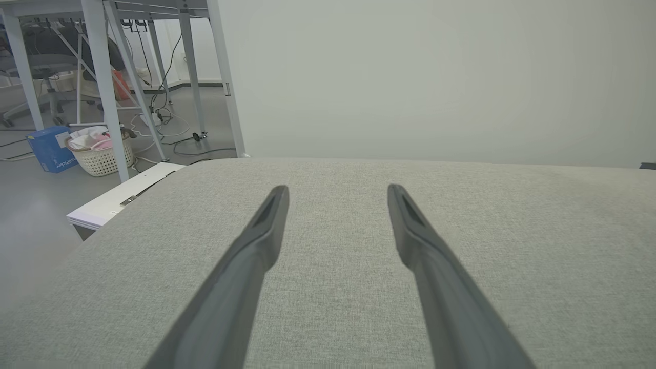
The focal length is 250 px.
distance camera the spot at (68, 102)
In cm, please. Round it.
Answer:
204 cm
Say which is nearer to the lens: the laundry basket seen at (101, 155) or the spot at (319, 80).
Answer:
The spot at (319, 80)
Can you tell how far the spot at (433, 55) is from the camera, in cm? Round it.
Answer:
57 cm
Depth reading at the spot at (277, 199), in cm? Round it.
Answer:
10 cm
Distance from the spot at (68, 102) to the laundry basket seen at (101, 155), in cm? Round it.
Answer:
159 cm
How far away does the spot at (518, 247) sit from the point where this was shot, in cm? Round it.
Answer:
27 cm
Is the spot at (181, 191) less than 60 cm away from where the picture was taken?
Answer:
Yes
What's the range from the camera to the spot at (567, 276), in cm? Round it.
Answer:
24 cm
